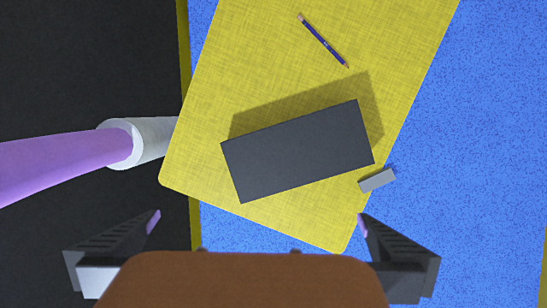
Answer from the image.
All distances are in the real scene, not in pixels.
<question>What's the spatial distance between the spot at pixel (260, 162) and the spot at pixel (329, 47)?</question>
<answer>22 centimeters.</answer>
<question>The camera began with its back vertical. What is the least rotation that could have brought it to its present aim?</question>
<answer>82 degrees.</answer>
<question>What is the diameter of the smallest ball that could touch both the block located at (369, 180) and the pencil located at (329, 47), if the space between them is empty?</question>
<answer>18 centimeters.</answer>
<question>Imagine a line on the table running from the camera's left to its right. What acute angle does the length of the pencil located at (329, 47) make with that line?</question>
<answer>45 degrees.</answer>
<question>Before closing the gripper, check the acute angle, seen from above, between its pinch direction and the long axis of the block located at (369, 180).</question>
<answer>28 degrees.</answer>
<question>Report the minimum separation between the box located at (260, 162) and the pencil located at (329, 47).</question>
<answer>5 centimeters.</answer>
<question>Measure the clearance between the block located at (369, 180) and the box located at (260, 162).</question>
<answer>3 centimeters.</answer>
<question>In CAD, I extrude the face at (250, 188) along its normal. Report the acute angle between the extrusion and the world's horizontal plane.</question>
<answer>90 degrees.</answer>
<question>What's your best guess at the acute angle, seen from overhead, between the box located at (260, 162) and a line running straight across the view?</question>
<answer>18 degrees.</answer>
